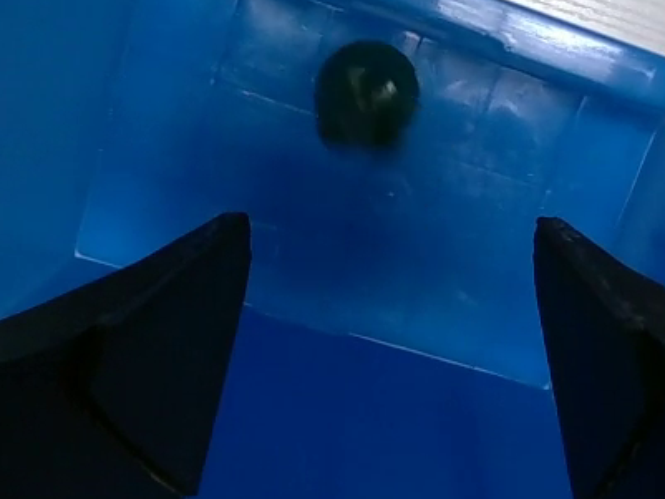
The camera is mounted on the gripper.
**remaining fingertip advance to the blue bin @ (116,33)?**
93 mm

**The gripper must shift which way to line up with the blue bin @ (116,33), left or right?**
left

